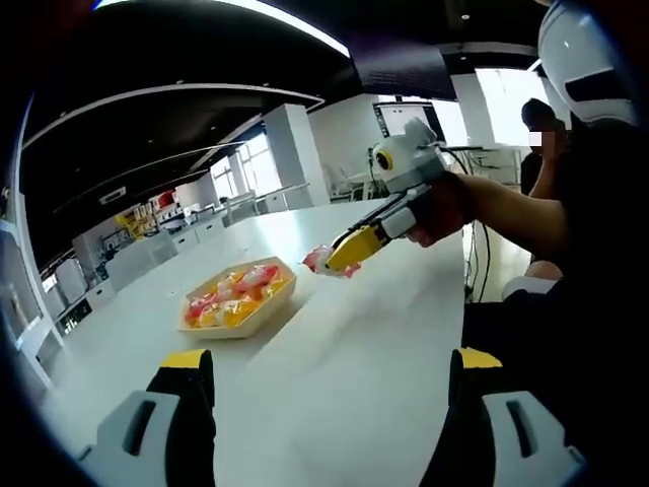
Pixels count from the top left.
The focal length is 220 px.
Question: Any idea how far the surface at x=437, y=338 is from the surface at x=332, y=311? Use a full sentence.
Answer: Going straight from the surface at x=437, y=338 to the surface at x=332, y=311 covers 13.0 cm.

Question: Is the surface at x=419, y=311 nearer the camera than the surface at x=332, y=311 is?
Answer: yes

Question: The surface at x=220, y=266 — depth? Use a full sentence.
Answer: The image puts the surface at x=220, y=266 at a depth of 53.2 cm.

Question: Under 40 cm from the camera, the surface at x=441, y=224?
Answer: yes

